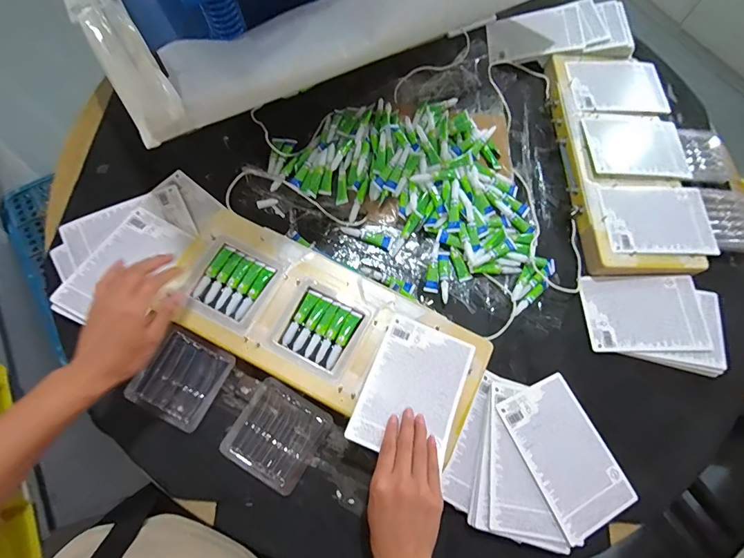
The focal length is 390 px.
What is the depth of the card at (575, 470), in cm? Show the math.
Edges: (528, 386), (605, 524)
Actual size ≈ 20.0 cm
Size in pixels = √((605 - 528)² + (524 - 386)²) = 158 px
Distance from the camera = focal length · actual size / size in pixels = 390 · 20.0 / 158 = 49.4 cm
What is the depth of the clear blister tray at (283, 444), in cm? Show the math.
Edges: (303, 397), (252, 475)
Actual size ≈ 11.7 cm
Size in pixels = √((303 - 252)² + (475 - 397)²) = 93 px
Distance from the camera = focal length · actual size / size in pixels = 390 · 11.7 / 93 = 49.1 cm
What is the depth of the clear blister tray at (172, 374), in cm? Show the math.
Edges: (206, 342), (161, 419)
Actual size ≈ 11.5 cm
Size in pixels = √((206 - 161)² + (419 - 342)²) = 89 px
Distance from the camera = focal length · actual size / size in pixels = 390 · 11.5 / 89 = 50.4 cm
